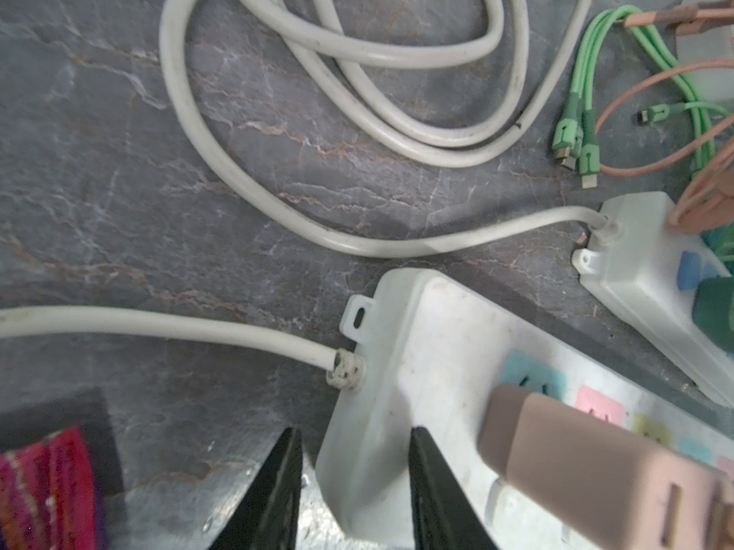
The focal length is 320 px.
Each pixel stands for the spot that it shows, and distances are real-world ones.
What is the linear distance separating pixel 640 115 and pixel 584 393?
179 mm

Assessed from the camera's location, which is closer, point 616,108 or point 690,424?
point 690,424

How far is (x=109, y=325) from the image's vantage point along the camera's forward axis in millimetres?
86

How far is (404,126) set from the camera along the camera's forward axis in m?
0.13

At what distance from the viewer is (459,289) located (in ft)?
0.35

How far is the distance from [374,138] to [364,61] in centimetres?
2.6

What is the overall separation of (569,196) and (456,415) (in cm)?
13.6

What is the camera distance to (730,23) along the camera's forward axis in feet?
0.66

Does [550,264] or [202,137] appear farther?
[550,264]

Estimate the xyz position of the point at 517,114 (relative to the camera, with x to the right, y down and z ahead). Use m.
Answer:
(0.074, -0.075, 0.162)

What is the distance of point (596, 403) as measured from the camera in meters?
0.14

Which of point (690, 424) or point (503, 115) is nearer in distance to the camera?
point (503, 115)

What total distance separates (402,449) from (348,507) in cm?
2.1

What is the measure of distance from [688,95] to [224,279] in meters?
0.31

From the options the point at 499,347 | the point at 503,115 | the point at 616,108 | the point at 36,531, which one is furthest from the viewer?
the point at 616,108

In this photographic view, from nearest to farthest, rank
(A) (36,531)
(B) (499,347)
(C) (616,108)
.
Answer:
(A) (36,531)
(B) (499,347)
(C) (616,108)

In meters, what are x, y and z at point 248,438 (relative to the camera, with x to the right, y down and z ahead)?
(-0.040, 0.051, 0.107)

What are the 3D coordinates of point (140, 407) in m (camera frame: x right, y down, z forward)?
(-0.067, 0.037, 0.093)

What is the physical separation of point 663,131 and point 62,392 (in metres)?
0.34

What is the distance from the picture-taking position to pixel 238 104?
10.5 centimetres

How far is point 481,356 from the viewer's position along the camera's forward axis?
11.1cm

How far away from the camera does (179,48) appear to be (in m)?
0.09

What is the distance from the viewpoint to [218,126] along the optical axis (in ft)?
0.33
